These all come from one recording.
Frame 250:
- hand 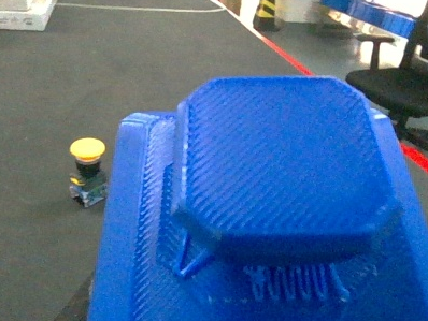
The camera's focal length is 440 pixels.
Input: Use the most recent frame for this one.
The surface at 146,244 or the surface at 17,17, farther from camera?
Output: The surface at 17,17.
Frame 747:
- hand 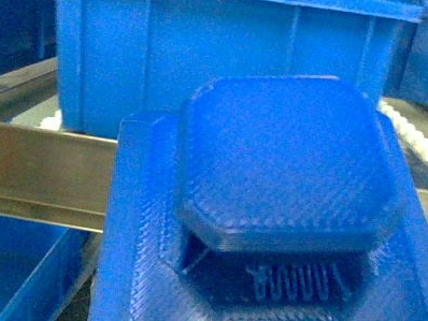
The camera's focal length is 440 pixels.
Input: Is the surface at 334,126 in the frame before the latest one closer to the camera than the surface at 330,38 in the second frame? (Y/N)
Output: Y.
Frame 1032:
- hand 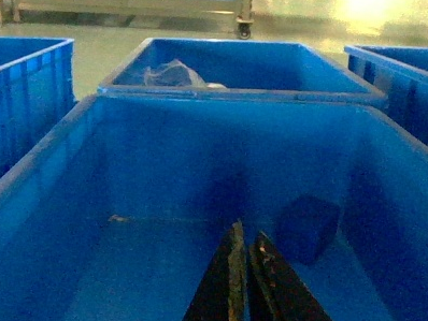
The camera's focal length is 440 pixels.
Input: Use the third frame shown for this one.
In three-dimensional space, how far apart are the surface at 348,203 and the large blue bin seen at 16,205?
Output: 13.9 inches.
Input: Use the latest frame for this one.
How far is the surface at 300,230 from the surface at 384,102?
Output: 7.3 inches.
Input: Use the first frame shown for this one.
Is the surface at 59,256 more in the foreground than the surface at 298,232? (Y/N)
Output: N.
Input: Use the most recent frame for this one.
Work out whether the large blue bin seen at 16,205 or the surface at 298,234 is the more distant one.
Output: The surface at 298,234.
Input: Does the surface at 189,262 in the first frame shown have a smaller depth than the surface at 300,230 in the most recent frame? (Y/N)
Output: Y.
